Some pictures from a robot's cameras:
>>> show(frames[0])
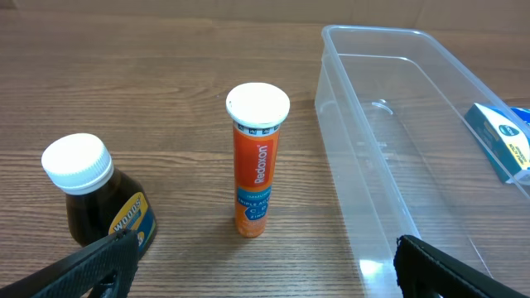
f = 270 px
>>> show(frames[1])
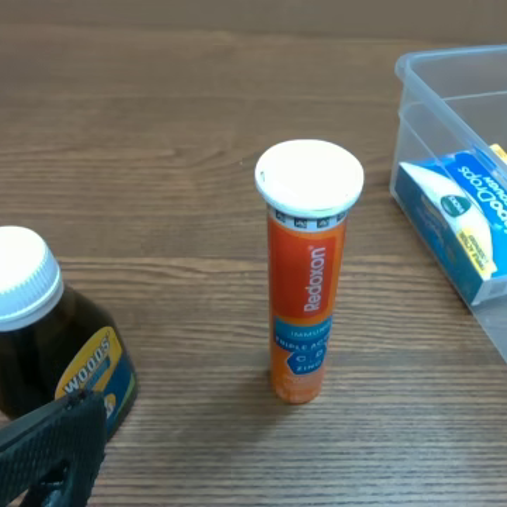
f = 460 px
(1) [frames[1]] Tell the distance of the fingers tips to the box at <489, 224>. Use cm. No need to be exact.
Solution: 20
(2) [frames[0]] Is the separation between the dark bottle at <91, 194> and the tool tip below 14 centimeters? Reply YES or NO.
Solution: YES
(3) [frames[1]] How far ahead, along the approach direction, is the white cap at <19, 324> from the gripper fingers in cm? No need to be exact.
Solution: 5
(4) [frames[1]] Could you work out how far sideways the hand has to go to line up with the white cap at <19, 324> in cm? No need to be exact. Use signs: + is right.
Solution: -9
